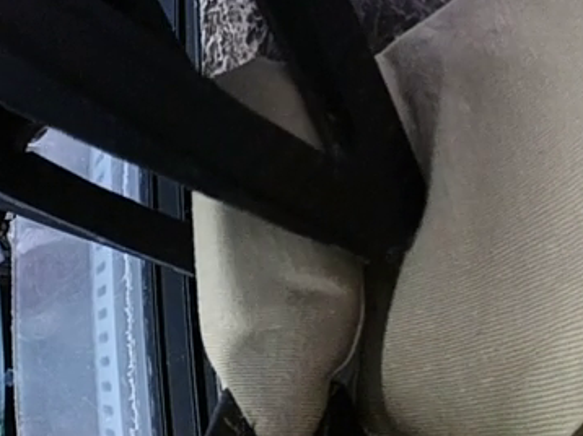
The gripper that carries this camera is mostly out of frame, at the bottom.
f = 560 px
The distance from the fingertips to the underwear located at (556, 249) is 61 millimeters.
